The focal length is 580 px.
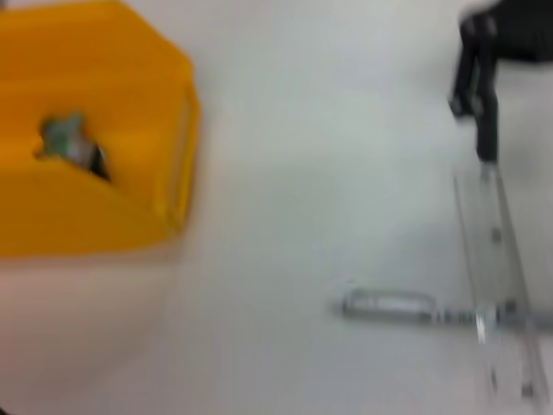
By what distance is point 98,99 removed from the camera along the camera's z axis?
0.424m

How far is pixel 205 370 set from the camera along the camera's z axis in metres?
0.343

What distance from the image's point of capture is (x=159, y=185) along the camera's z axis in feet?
1.143

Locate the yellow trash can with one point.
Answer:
(150, 198)

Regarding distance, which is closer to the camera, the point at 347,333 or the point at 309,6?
the point at 347,333

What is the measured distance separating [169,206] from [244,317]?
0.273ft

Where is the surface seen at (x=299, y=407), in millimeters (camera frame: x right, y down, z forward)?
(13, 111, 322)

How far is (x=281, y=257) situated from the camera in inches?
14.78

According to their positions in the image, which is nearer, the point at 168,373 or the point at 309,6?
the point at 168,373

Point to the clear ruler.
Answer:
(499,294)

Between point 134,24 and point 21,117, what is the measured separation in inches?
5.31

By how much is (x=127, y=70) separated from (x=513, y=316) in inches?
11.54

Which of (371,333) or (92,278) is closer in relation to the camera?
(371,333)

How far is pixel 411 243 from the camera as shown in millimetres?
366

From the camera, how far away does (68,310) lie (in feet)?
1.246

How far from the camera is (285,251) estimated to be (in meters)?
0.377

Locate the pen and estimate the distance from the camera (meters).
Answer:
[404,307], 0.334 meters

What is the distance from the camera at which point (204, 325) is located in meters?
0.359

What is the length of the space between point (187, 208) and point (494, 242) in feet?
0.670

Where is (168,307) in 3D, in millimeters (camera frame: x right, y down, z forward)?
(-70, 64, 369)
